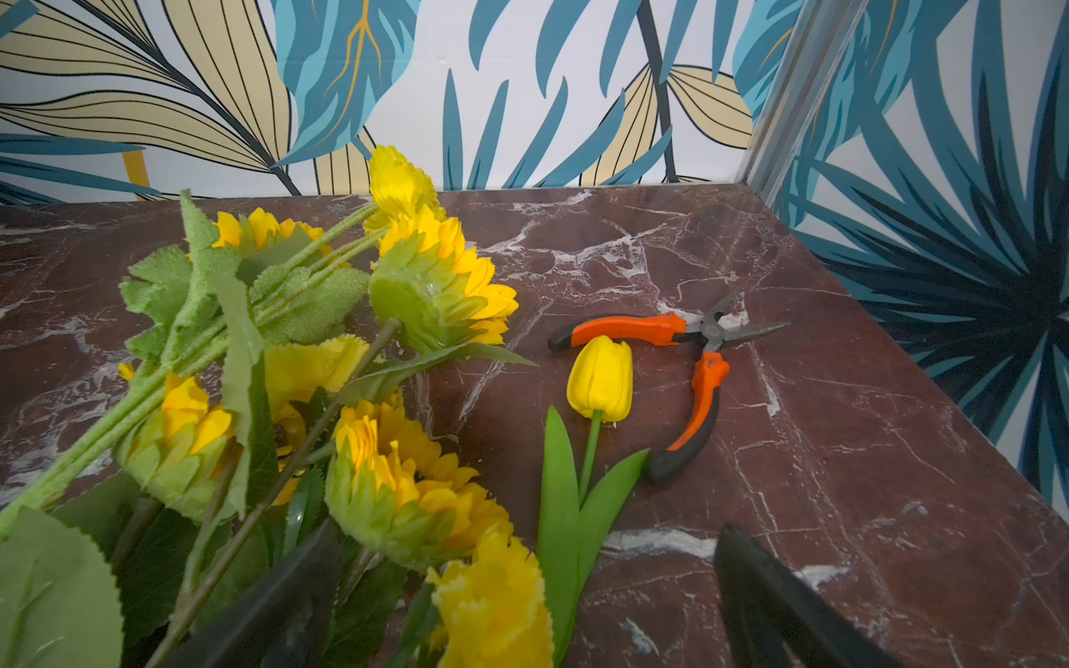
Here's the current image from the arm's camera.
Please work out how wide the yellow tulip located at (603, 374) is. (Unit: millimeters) 34 millimeters
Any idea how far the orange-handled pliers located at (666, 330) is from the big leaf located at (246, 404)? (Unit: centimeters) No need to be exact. 23 centimeters
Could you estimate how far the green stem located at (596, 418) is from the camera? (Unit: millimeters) 203 millimeters
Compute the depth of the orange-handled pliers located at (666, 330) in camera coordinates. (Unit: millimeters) 249 millimeters
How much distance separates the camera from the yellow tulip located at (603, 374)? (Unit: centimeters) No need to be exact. 21 centimeters
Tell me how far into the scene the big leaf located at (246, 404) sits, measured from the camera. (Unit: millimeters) 139 millimeters
